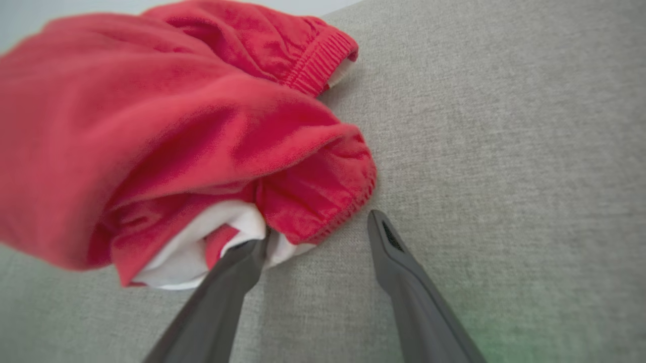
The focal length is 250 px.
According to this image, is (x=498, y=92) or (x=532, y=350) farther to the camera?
(x=498, y=92)

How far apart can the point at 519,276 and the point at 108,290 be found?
7.38 inches

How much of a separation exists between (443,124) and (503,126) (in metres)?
0.022

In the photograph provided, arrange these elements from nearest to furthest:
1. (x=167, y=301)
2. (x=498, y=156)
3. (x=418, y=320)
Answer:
(x=418, y=320)
(x=498, y=156)
(x=167, y=301)

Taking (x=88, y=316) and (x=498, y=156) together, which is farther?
(x=88, y=316)

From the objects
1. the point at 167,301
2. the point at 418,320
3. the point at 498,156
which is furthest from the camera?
the point at 167,301

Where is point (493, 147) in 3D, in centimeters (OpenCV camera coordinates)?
(6.7, -1.3, 9.5)

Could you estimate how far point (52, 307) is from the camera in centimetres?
14.5

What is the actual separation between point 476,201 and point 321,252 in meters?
0.060

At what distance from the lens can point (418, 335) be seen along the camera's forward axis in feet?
0.201

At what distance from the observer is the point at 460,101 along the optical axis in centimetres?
11.1

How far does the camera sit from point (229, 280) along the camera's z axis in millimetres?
72

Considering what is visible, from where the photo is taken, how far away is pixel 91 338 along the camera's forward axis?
120mm

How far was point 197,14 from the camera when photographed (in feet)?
0.292

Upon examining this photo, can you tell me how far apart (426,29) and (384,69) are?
0.139 feet

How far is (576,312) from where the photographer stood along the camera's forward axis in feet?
0.210

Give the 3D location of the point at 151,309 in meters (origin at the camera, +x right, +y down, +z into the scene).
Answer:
(-0.080, 0.060, 0.115)

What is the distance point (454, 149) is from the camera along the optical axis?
0.328 ft

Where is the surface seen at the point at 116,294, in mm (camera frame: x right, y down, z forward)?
(-109, 60, 129)

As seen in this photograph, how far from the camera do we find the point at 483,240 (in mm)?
81

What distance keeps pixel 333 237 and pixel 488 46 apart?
0.126 meters

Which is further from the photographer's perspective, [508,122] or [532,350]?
[508,122]

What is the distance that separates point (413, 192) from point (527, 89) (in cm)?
6.8
